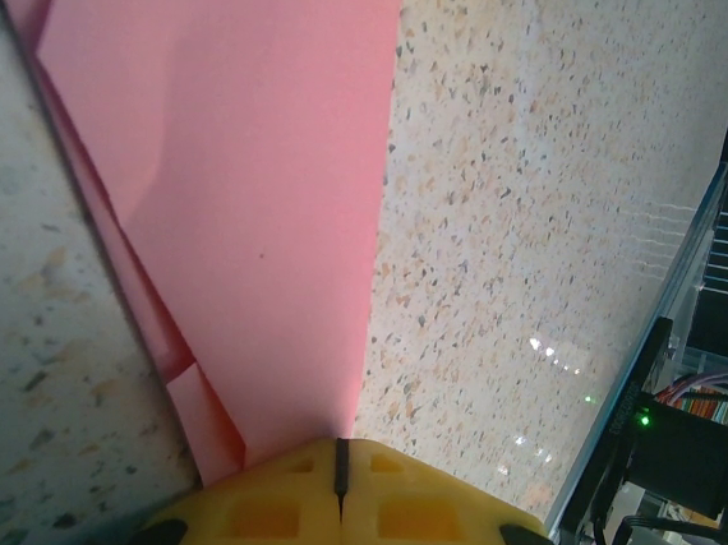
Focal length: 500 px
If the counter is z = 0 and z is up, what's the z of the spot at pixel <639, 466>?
0.024 m
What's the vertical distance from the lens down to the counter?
0.053 m
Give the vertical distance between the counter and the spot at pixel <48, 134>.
0.000 m
